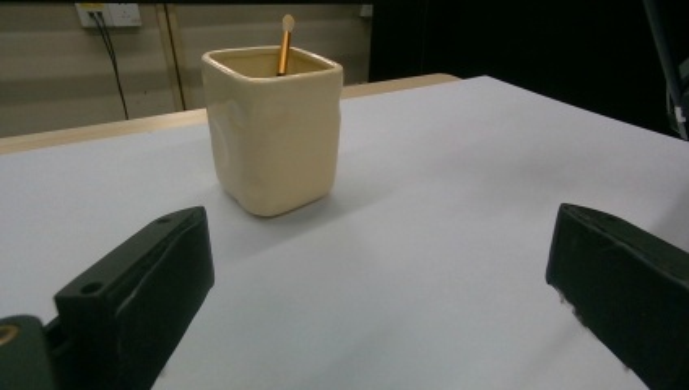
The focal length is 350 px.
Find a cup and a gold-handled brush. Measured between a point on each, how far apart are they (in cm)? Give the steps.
Cup: pixel (273, 114), depth ≈ 22.6 cm
Gold-handled brush: pixel (288, 20), depth ≈ 28.5 cm
Offset in the image plane ≈ 9.0 cm
Depth offset = 28.5 - 22.6 = 5.9 cm
Distance = √(offset in the image plane² + depth offset²) = √(9.0² + 5.9²) = 10.8 cm
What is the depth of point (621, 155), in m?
0.431
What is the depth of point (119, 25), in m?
1.158
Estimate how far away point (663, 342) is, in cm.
6.0
